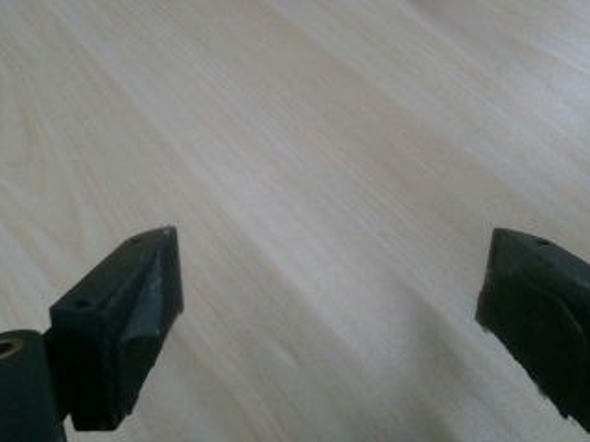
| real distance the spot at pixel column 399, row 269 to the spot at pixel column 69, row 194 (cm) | 12.0 |
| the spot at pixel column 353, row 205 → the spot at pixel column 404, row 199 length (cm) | 1.9 |
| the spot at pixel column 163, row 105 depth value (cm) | 16.4 |
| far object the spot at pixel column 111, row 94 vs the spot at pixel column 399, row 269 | spot at pixel column 111, row 94 |
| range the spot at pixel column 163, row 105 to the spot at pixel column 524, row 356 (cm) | 15.0 |
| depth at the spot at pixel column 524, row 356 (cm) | 8.1 |
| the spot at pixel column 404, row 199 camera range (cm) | 14.2 |
